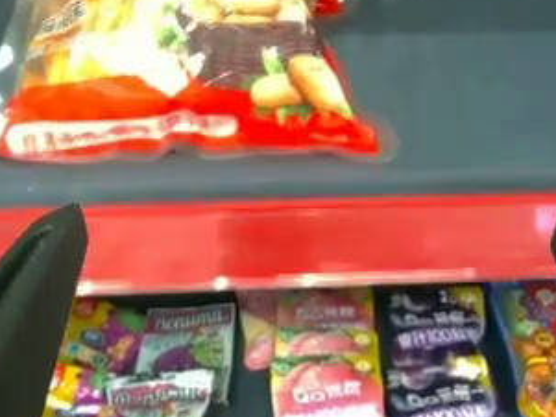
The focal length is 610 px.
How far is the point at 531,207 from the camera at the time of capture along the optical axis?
259 millimetres

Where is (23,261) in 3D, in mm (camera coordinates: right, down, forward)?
(-45, 10, 108)

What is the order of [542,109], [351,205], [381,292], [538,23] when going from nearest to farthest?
[351,205] → [542,109] → [538,23] → [381,292]

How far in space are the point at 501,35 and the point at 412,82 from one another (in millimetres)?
79

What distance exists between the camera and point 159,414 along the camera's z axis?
0.580 metres

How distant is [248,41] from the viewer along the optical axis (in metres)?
0.263

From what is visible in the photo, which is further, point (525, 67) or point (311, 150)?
point (525, 67)

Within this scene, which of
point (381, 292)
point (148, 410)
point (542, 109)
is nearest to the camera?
point (542, 109)

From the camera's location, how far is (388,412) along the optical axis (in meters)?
0.612

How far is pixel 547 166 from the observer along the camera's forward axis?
271 mm

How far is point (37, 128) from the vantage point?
277mm

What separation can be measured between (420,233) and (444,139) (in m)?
0.052

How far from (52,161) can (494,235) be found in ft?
0.648

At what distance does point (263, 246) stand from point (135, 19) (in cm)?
11.2

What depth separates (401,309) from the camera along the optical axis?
69.0 centimetres

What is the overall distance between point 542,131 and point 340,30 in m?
0.136

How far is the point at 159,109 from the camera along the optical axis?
10.64 inches

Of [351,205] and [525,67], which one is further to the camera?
[525,67]

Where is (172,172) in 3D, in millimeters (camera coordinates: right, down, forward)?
(-46, -15, 267)

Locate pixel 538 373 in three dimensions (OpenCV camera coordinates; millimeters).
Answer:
(266, 169, 610)

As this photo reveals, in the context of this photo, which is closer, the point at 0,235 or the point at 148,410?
the point at 0,235

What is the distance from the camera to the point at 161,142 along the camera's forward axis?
0.274 metres

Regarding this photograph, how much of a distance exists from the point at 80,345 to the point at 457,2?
0.501 m
